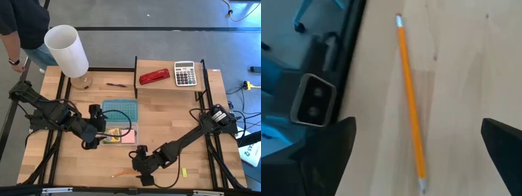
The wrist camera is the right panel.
As the crow flies, the orange pencil at pixel (410, 105) to pixel (453, 74) is 2 inches.
Between pixel (321, 186) and pixel (314, 118), the one lying at greater depth is pixel (314, 118).
Of pixel (356, 51) and the orange pencil at pixel (410, 105), the shallower in depth is the orange pencil at pixel (410, 105).
The Euclidean distance from pixel (414, 52) to pixel (479, 83) measures 3 inches.
Taking depth into account, pixel (321, 186) and pixel (356, 51) are 7 inches apart.
A straight line from pixel (454, 57) to pixel (314, 118) would be 6 inches long.
The depth of pixel (454, 57) is 7 inches.
